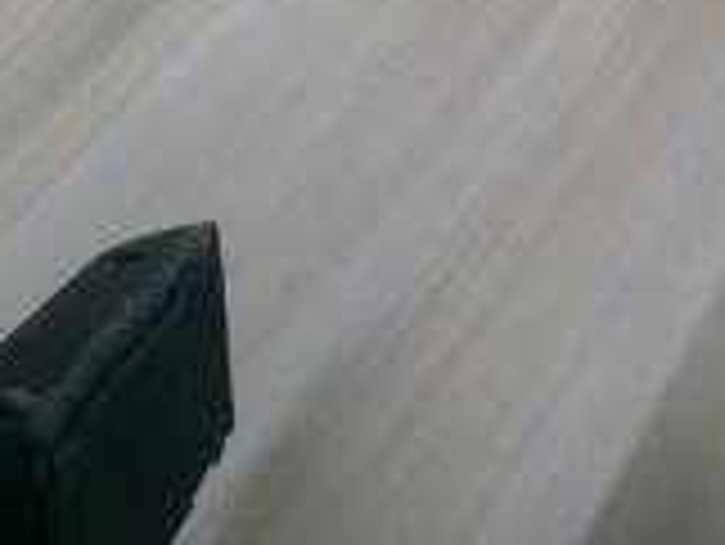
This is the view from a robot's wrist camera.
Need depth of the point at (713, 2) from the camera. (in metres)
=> 0.150
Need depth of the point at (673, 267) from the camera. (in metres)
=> 0.132
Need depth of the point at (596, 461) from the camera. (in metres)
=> 0.122
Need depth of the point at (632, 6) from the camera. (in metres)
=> 0.149
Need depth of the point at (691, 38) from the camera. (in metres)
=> 0.147
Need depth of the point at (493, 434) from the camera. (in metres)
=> 0.123
